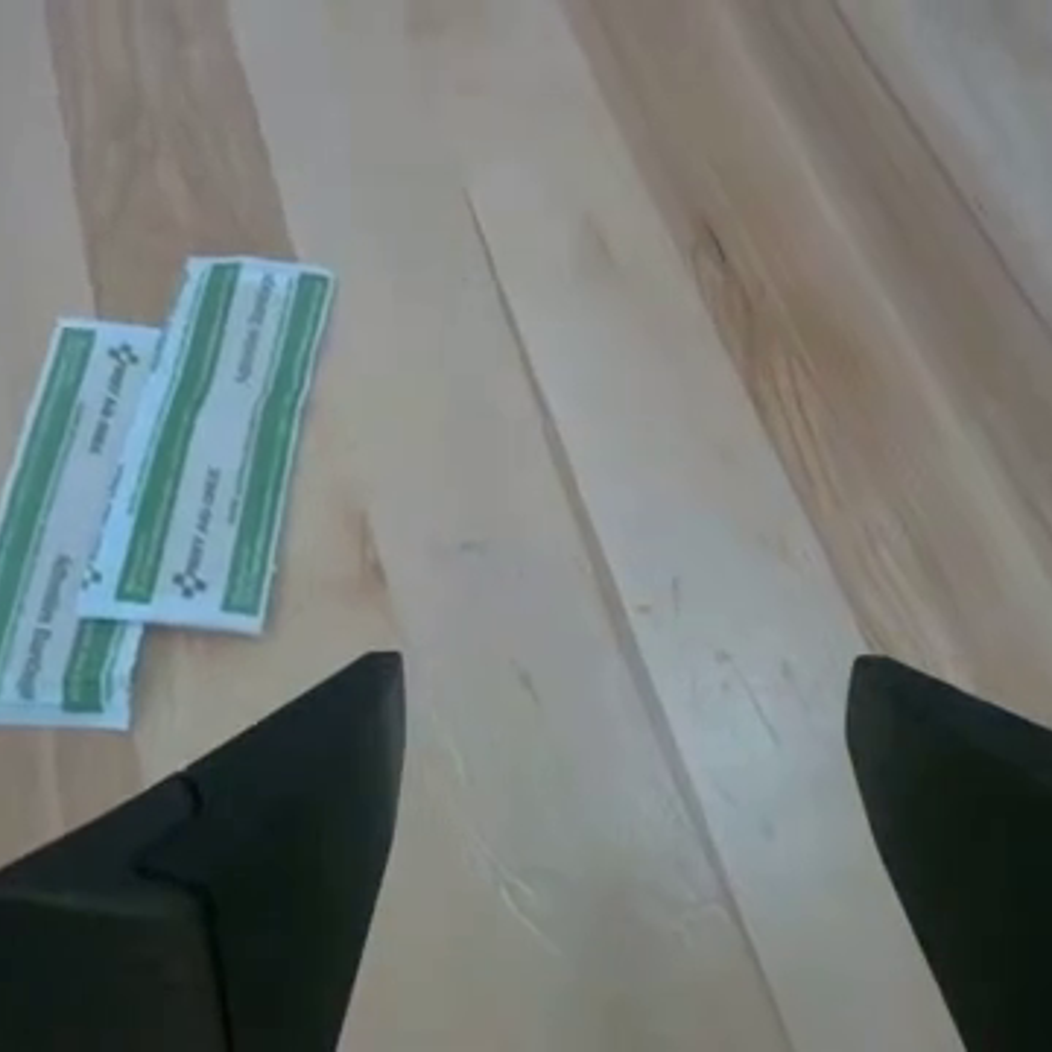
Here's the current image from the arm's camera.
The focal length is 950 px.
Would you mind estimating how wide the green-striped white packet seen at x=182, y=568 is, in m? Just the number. 0.035
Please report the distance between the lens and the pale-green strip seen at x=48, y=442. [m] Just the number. 0.199
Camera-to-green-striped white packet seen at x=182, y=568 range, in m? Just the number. 0.189
